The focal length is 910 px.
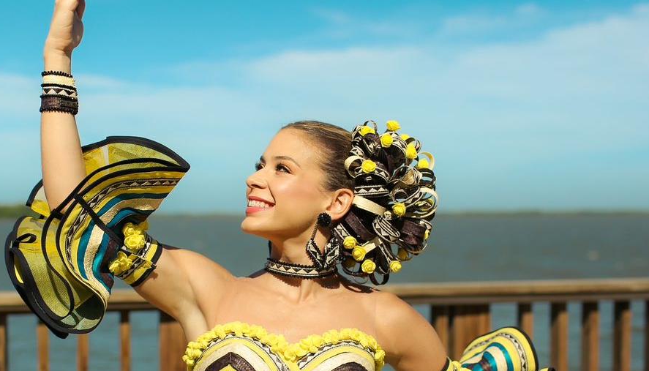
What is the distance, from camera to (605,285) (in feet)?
9.80

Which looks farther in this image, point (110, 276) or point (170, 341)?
point (170, 341)

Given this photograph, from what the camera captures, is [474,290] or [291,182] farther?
[474,290]

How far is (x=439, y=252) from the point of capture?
5245cm

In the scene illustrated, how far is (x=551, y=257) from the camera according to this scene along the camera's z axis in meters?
43.5

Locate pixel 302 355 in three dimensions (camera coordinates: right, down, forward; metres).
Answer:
(-0.04, 0.31, 1.62)

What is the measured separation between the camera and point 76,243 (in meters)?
1.59

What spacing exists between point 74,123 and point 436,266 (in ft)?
117

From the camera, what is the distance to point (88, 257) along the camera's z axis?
5.25 ft

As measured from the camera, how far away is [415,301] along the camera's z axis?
2.80 metres

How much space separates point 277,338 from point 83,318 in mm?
352

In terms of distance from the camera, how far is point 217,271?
1751 mm

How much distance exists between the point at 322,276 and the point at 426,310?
742cm

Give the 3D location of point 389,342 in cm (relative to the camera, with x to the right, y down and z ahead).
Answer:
(13, 30, 174)

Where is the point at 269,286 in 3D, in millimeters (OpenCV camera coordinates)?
(-106, 194, 1731)

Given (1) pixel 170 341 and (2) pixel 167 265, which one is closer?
(2) pixel 167 265

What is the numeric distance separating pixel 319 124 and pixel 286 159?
125 mm

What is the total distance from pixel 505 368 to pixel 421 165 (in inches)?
17.4

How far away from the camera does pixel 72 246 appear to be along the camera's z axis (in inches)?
62.3

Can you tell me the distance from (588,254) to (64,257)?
4861 cm

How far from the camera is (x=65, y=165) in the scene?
160 cm
